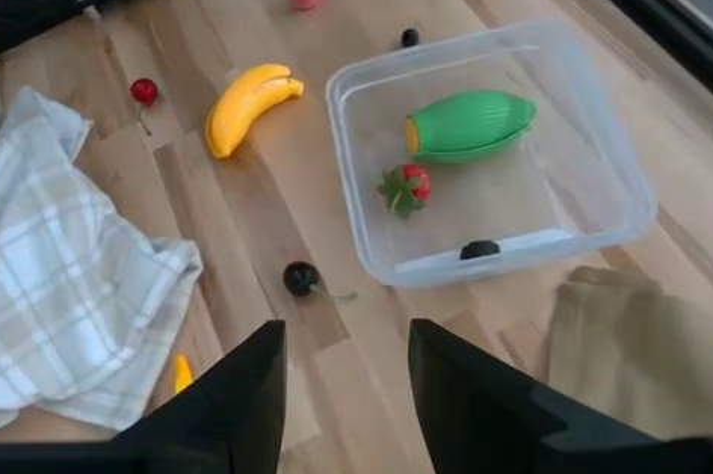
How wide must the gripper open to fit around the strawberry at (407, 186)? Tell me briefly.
The strawberry at (407, 186) is roughly 0.034m across.
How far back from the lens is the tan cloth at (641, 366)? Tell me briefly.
The distance from the camera to the tan cloth at (641, 366) is 0.295m.
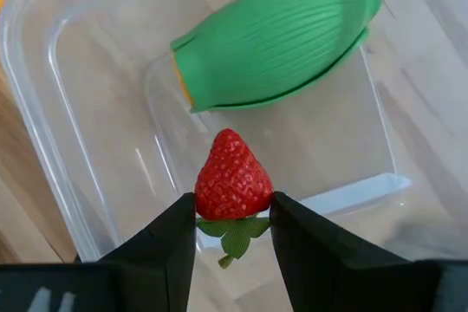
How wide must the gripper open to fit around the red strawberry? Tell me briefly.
The red strawberry is roughly 0.025m across.
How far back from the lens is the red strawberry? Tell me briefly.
The distance from the camera to the red strawberry is 0.098m.
